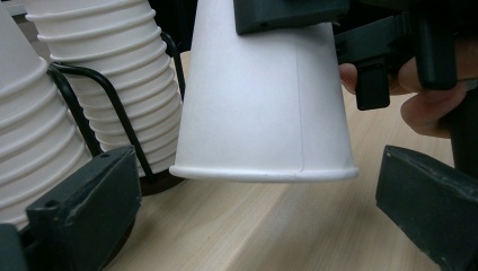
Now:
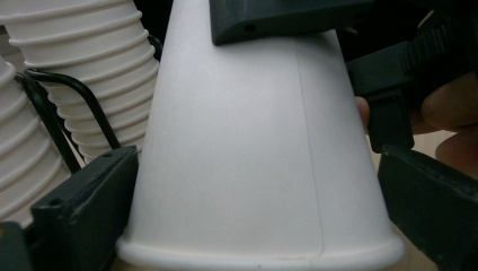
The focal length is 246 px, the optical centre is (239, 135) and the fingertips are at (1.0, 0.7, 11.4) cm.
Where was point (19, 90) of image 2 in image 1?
[50, 82]
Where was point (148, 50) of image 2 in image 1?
[160, 46]
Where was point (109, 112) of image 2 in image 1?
[126, 102]
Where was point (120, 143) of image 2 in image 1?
[134, 131]
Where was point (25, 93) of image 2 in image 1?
[55, 84]
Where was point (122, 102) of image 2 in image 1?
[137, 93]
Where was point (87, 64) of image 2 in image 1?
[107, 59]
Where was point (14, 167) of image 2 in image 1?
[48, 149]
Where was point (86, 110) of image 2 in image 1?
[104, 100]
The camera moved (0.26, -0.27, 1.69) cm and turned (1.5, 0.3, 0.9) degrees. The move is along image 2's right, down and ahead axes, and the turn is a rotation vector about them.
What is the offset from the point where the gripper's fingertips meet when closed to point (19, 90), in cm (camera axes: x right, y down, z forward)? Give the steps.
In image 1: (50, 82)
Lens distortion: small
Corrected for the turn = (50, 82) rotated by (-1.5, -0.3, -0.9) degrees = (48, 91)
Shift in x = 48 - 19 = 29 px
Pixels from centre = 48 - 239 = -191 px
Depth = (focal length * move right - pixels from centre * move ahead) / shift = (246 * 0.26 - (-191) * 1.69) / 29 = (63.96 - (-322.79)) / 29 = 386.75 / 29 = 13.3 cm
Right of the camera = (x - centre x) * depth / focal length = (19 - 239) * 13.3 / 246 = -11.9 cm
Down from the camera = (y - centre y) * depth / focal length = (90 - 135) * 13.3 / 246 = -2.4 cm
From the fingertips = (right, down, depth) - fingertips = (-11.9, -2.4, 13.3) - (1.0, 0.7, 11.4) = (-12.9, -3.1, 1.9) cm
Would the fingertips close on that exact spot? no
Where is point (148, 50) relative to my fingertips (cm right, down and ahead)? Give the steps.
In image 1: (160, 46)
Lens distortion: small, but the parallax is too slight for a reliable depth
Depth by eye ~ 18.6 cm
Right of the camera = (x - centre x) * depth / focal length = (148 - 239) * 18.6 / 246 = -6.9 cm
Down from the camera = (y - centre y) * depth / focal length = (50 - 135) * 18.6 / 246 = -6.4 cm
From the fingertips = (right, down, depth) - fingertips = (-6.9, -6.4, 18.6) - (1.0, 0.7, 11.4) = (-7.9, -7.1, 7.2) cm
Would the fingertips close on that exact spot? no
